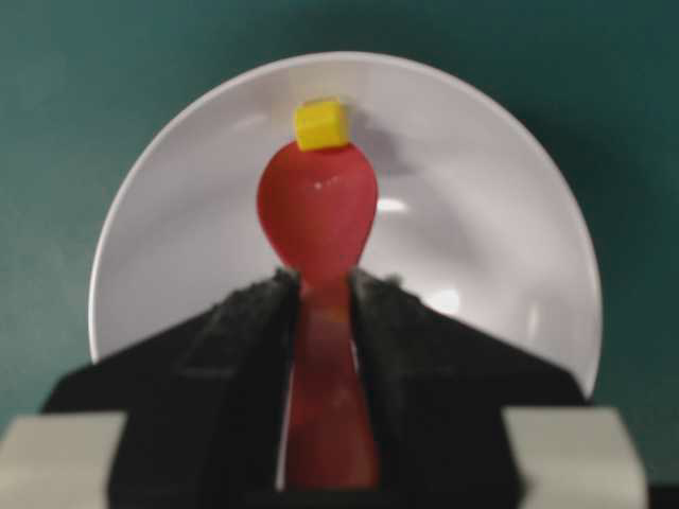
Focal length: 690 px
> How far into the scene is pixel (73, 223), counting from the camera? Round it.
~30cm.
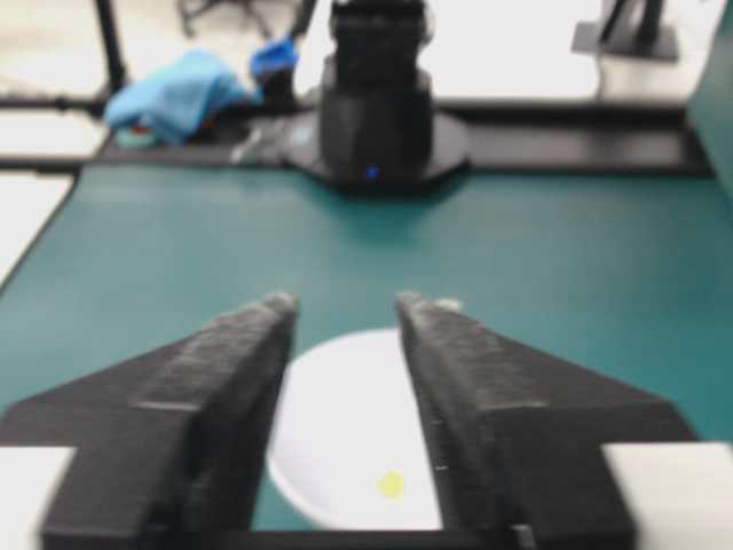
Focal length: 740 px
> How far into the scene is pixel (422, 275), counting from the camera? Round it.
~67cm.
